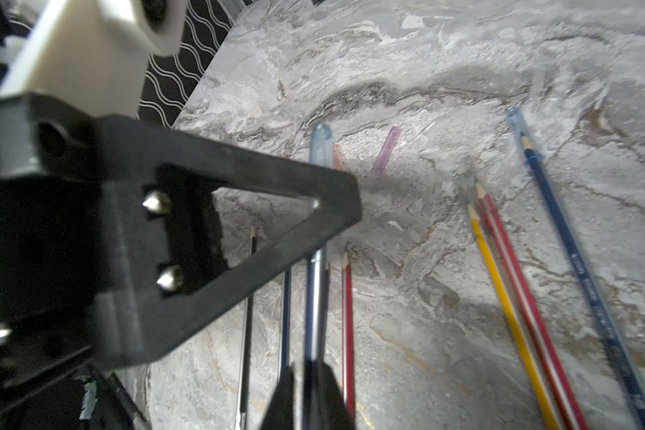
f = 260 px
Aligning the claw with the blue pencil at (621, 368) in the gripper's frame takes 0.147 m right and 0.022 m down.
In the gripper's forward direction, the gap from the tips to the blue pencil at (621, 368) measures 0.024 m.
